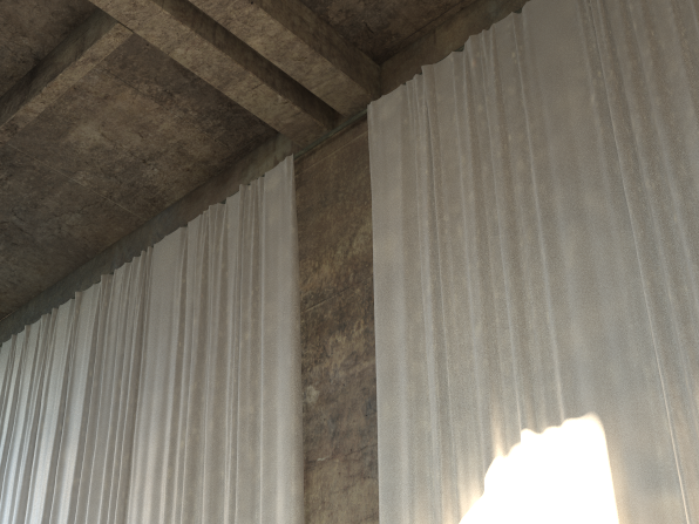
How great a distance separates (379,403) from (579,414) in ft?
6.60

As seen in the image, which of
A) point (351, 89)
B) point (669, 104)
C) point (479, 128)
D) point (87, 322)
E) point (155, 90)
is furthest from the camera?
point (87, 322)

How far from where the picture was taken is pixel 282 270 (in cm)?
1071

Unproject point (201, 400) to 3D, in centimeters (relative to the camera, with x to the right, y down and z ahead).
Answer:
(-157, 146, 1078)

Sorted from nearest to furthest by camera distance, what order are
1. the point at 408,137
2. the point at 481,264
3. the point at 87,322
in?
the point at 481,264 → the point at 408,137 → the point at 87,322

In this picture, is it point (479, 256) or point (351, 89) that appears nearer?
point (479, 256)

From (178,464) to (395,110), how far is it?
4244mm

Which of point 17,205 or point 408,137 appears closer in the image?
point 408,137

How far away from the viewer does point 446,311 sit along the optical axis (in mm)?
8772

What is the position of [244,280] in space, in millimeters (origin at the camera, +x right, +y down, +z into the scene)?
(-1127, 205, 11035)

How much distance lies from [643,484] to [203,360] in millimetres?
5530

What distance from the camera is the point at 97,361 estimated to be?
12.5 m

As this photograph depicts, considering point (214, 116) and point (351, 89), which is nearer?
point (351, 89)

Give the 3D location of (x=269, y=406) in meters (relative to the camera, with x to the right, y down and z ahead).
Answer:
(-0.78, 1.40, 9.90)

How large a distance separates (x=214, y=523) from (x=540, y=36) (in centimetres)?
544

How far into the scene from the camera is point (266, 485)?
9.42m

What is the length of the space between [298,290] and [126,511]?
3082 mm

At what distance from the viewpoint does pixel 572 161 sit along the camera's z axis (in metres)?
8.57

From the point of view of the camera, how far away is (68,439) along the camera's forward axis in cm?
1231

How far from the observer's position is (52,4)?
34.6 feet

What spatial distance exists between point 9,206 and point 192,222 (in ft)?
8.68

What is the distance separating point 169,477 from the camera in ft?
34.5

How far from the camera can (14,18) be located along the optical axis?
35.1ft
